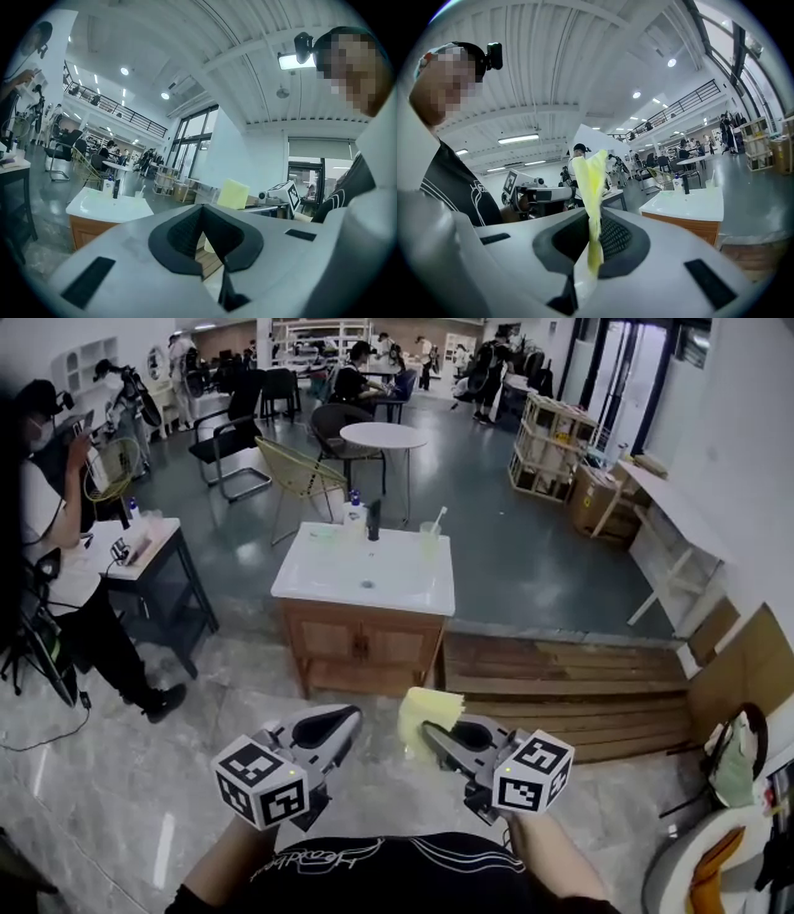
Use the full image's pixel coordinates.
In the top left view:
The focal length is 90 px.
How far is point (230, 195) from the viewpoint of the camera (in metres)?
0.15

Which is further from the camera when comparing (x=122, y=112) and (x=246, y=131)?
(x=122, y=112)

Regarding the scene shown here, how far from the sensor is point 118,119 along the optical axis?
14.541 ft

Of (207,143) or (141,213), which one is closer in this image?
(141,213)

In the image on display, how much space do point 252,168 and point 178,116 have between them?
19.677ft

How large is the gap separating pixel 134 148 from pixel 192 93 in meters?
4.72

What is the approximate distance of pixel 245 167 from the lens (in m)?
2.26

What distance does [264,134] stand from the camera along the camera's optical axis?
2147 millimetres

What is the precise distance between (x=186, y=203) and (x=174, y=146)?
402.0 cm

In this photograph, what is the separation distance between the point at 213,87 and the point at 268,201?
1.82 m

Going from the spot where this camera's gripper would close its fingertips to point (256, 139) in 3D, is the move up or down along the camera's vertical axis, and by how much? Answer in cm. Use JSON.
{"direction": "up", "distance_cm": 56.3}

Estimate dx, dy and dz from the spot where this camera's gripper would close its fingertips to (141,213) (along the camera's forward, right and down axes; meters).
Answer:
(0.485, -0.458, 0.364)

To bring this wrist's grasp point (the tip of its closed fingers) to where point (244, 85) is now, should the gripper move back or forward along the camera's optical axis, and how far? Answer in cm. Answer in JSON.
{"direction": "forward", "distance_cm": 129.2}

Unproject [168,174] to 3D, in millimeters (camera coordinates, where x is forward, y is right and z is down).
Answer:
(2854, -1026, 496)

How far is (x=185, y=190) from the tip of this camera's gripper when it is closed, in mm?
2732

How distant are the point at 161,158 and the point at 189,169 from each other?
247.7 centimetres

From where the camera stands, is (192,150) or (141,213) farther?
(192,150)

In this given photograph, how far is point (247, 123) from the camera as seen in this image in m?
2.46

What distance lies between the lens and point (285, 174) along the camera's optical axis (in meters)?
1.58

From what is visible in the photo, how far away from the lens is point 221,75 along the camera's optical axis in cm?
136.3

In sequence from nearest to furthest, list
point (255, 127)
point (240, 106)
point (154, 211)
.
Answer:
point (154, 211)
point (240, 106)
point (255, 127)

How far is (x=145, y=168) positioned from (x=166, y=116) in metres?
4.23

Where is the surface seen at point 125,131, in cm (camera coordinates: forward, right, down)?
(481.7, -464.3, -173.2)

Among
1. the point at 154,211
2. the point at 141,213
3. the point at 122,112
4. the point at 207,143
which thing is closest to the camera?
the point at 141,213

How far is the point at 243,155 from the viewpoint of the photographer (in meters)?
2.39

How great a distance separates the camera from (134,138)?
5205 millimetres

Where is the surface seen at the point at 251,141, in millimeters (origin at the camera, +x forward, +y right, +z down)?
(2359, 1379, -488)
